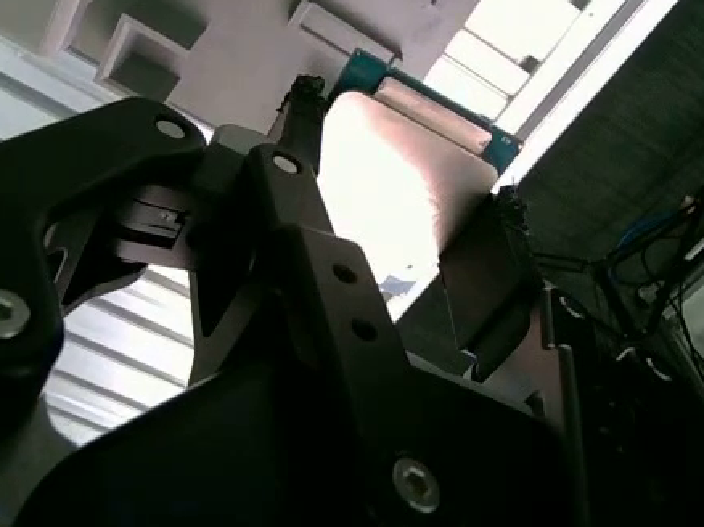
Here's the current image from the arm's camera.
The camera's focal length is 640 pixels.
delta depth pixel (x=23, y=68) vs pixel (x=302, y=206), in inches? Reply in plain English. It's 9.2in farther away.
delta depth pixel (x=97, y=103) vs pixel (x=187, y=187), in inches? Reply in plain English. It's 9.6in farther away.
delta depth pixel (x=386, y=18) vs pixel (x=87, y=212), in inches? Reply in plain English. It's 8.6in farther away.
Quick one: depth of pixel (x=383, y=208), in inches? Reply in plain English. Somewhere near 5.8in.
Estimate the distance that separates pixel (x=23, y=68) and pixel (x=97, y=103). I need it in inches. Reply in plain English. Straight line: 1.6in.
